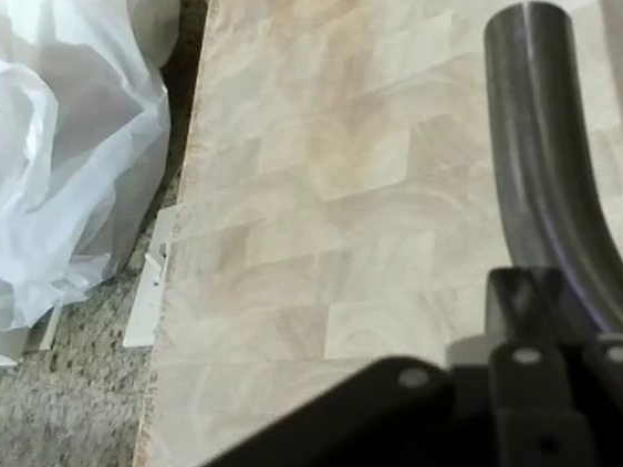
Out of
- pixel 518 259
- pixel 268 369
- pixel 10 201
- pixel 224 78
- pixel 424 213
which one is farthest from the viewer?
pixel 10 201

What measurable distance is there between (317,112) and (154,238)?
0.272m

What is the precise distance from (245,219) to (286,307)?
7.2 cm

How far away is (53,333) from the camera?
2.463 ft

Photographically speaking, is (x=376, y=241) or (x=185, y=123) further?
(x=185, y=123)

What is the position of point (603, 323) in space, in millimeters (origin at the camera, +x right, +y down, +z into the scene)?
(57, 18, 154)

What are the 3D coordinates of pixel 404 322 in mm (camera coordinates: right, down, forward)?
(38, 36, 324)

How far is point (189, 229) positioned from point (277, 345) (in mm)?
129

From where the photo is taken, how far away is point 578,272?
164 mm

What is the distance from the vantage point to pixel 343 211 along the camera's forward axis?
1.235ft

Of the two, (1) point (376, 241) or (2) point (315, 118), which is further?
(2) point (315, 118)

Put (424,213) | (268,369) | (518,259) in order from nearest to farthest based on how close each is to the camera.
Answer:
(518,259)
(424,213)
(268,369)

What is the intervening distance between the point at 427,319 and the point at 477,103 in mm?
89

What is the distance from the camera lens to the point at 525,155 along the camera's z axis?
0.183 metres

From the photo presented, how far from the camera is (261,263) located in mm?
420

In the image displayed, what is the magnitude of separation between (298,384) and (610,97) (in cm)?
18.6

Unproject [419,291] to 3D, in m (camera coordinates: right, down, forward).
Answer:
(0.043, 0.023, 0.321)

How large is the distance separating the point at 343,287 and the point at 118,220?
321 mm

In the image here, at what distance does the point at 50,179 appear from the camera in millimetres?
572

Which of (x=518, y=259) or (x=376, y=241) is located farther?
(x=376, y=241)

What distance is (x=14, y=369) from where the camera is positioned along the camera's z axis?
0.797 meters

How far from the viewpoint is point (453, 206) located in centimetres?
31.8

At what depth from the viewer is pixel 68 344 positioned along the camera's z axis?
2.351 feet
